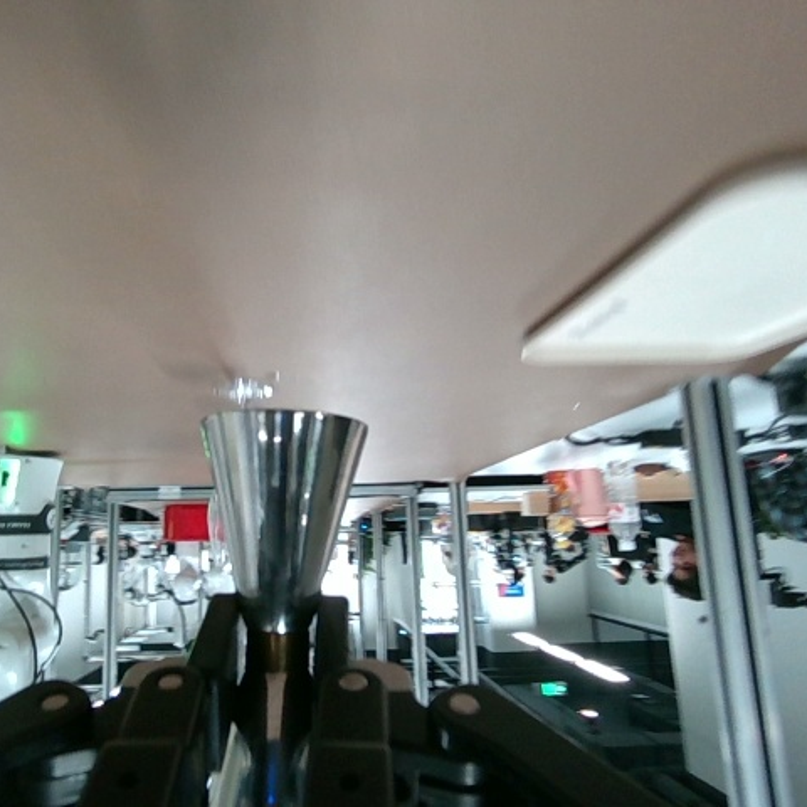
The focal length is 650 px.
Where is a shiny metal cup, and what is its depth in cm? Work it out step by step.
Location: (284, 463)
Edge pixels: (284, 411), (284, 632)
Size in the image = 632 - 411 = 221 px
Physical size ≈ 4.8 cm
Distance from the camera = focal length · physical size / size in the image = 650 · 4.8 / 221 = 14.1 cm
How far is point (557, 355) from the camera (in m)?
0.602
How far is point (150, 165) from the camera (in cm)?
30.1
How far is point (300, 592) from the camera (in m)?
0.141
